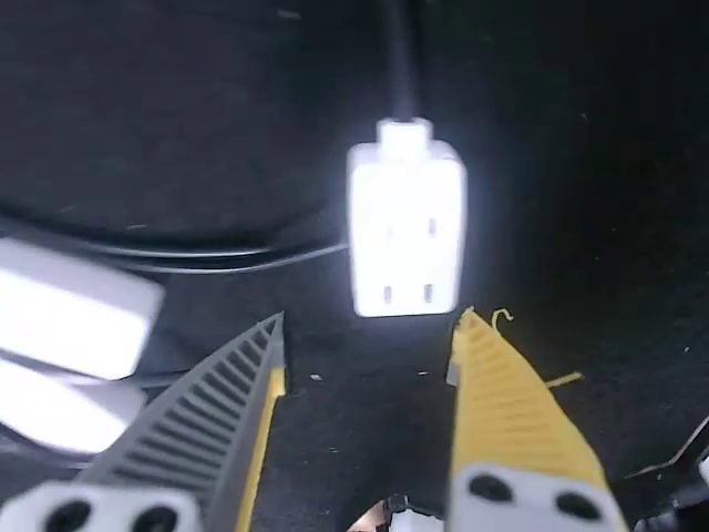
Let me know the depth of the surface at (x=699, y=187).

6.3 in

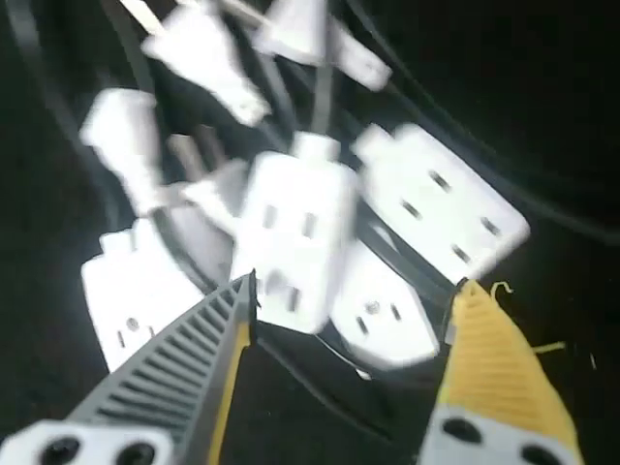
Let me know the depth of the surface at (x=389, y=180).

5.9 in

